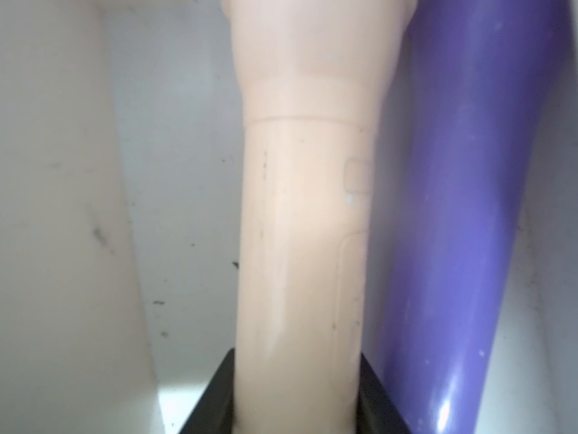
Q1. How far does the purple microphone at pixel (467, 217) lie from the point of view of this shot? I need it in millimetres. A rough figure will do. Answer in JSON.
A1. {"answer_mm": 82}

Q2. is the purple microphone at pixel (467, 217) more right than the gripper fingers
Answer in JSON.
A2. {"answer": true}

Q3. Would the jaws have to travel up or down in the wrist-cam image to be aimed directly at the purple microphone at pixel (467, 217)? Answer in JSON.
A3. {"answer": "up"}

